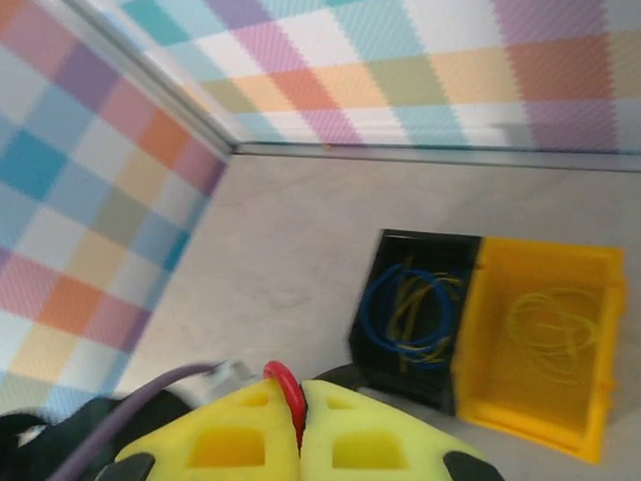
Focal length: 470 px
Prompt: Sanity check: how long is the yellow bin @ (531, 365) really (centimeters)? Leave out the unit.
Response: 18.0

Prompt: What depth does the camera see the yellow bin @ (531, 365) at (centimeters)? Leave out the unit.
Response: 46.3

